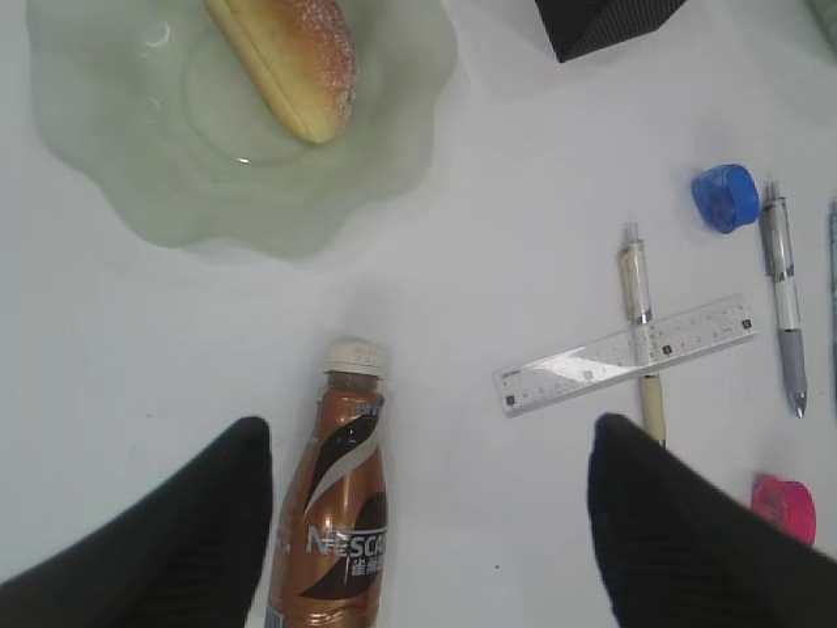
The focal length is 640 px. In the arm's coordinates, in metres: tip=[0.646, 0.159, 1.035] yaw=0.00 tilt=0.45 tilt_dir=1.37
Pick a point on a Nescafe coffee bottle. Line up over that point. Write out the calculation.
Nescafe coffee bottle: at (330, 550)
Spot straight below the gripper: (384, 378)
Offset right in the image ~ -0.027 m
Offset up in the image ~ -0.083 m
Image right, in the arm's axes = (cos(yaw), sin(yaw)) = (cos(0.00), sin(0.00)) = (1.000, 0.000)
Image up, in the arm's axes = (-sin(yaw), cos(yaw)) = (0.000, 1.000)
Move = offset right * image right + offset up * image up = -0.027 * (1.000, 0.000) + (-0.083) * (0.000, 1.000) = (-0.027, -0.083) m
New position = tip + move = (0.646, 0.159) + (-0.027, -0.083) = (0.619, 0.076) m
Distance to move = sqrt((-0.027)**2 + (-0.083)**2) = 0.087 m
Lined up to begin with (within 0.02 m)? 0.087 >= 0.02, so no
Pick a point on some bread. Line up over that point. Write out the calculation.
Bread: at (294, 49)
Spot straight below the gripper: (384, 378)
Offset right in the image ~ -0.050 m
Offset up in the image ~ 0.171 m
Image right, in the arm's axes = (cos(yaw), sin(yaw)) = (cos(0.00), sin(0.00)) = (1.000, 0.000)
Image up, in the arm's axes = (-sin(yaw), cos(yaw)) = (0.000, 1.000)
Move = offset right * image right + offset up * image up = -0.050 * (1.000, 0.000) + 0.171 * (0.000, 1.000) = (-0.050, 0.171) m
New position = tip + move = (0.646, 0.159) + (-0.050, 0.171) = (0.596, 0.330) m
Distance to move = sqrt((-0.050)**2 + 0.171**2) = 0.178 m
Lined up to begin with (within 0.02 m)? 0.178 >= 0.02, so no
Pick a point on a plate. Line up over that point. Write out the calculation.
Plate: at (147, 104)
Spot straight below the gripper: (384, 378)
Offset right in the image ~ -0.138 m
Offset up in the image ~ 0.155 m
Image right, in the arm's axes = (cos(yaw), sin(yaw)) = (cos(0.00), sin(0.00)) = (1.000, 0.000)
Image up, in the arm's axes = (-sin(yaw), cos(yaw)) = (0.000, 1.000)
Move = offset right * image right + offset up * image up = -0.138 * (1.000, 0.000) + 0.155 * (0.000, 1.000) = (-0.138, 0.155) m
New position = tip + move = (0.646, 0.159) + (-0.138, 0.155) = (0.508, 0.314) m
Distance to move = sqrt((-0.138)**2 + 0.155**2) = 0.208 m
Lined up to begin with (within 0.02 m)? 0.208 >= 0.02, so no
